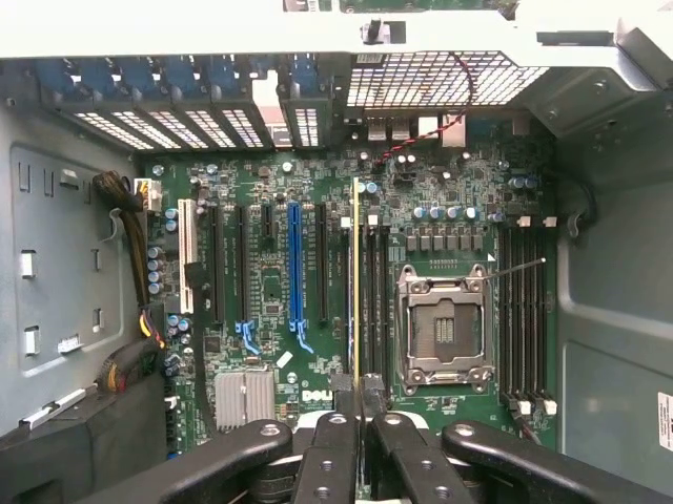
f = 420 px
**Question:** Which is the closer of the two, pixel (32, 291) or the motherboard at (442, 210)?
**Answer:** pixel (32, 291)

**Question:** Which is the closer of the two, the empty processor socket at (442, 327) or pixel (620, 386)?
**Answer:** pixel (620, 386)

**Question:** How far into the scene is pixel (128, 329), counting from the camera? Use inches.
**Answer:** 12.0 inches

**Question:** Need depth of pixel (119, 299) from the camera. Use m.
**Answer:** 0.294 metres

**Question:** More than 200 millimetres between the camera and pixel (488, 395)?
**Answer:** yep

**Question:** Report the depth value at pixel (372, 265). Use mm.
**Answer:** 326 millimetres

